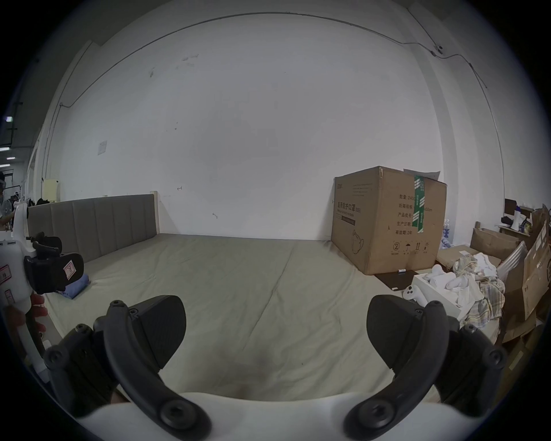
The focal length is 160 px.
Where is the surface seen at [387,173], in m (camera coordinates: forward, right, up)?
(0.589, 0.492, 0.209)

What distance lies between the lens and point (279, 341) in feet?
1.061

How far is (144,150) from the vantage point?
1.153 meters

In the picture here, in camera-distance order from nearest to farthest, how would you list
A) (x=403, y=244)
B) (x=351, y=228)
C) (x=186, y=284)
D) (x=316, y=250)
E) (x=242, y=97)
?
(x=186, y=284) → (x=403, y=244) → (x=351, y=228) → (x=316, y=250) → (x=242, y=97)

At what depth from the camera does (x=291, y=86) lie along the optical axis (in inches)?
41.94

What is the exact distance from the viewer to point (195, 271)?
0.642 metres

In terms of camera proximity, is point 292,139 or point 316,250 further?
point 292,139

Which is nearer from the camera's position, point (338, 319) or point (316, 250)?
point (338, 319)

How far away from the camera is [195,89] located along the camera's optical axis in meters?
1.068

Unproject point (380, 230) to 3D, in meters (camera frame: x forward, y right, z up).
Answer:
(0.630, 0.472, -0.044)

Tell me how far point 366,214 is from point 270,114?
1.030 m

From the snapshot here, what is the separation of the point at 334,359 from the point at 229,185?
4.013ft

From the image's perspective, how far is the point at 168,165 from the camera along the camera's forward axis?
3.897 ft

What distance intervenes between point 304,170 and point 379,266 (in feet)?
2.789

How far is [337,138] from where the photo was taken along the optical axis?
113.6cm

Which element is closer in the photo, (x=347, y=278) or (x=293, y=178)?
(x=347, y=278)

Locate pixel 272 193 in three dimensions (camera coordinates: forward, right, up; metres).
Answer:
(1.223, -0.022, 0.208)

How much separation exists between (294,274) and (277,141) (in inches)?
37.99

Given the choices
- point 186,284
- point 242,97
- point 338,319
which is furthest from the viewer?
point 242,97

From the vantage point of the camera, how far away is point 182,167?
3.914ft

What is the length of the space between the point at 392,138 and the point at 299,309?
155.5cm

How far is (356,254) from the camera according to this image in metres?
0.791

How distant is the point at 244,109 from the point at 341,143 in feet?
2.711
